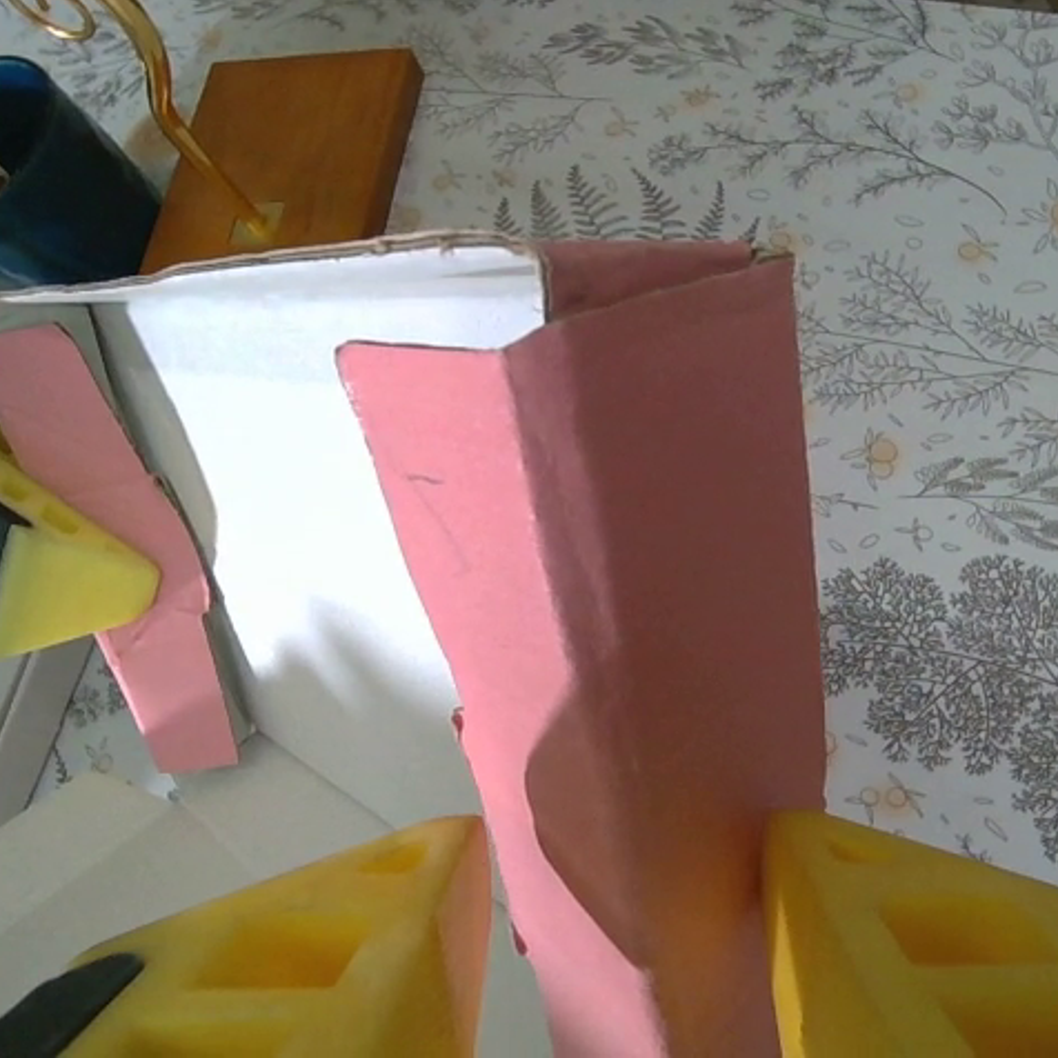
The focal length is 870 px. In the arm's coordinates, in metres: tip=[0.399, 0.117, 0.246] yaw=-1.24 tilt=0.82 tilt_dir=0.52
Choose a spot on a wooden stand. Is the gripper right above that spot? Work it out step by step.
Wooden stand: at (298, 136)
Going straight down, the gripper lands at: (624, 854)
Offset right in the image: about -0.200 m
Offset up in the image: about 0.344 m
Image right, in the arm's axes = (cos(yaw), sin(yaw)) = (cos(-1.24), sin(-1.24)) = (0.325, -0.946)
Image up, in the arm's axes = (-sin(yaw), cos(yaw)) = (0.946, 0.325)
Move = offset right * image right + offset up * image up = -0.200 * (0.325, -0.946) + 0.344 * (0.946, 0.325) = (0.260, 0.301) m
Target = tip + move = (0.399, 0.117) + (0.260, 0.301) = (0.659, 0.418) m
Distance to move = sqrt(0.260^2 + 0.301^2) = 0.398 m
Lined up (within 0.02 m)? 0.398 >= 0.02, so no
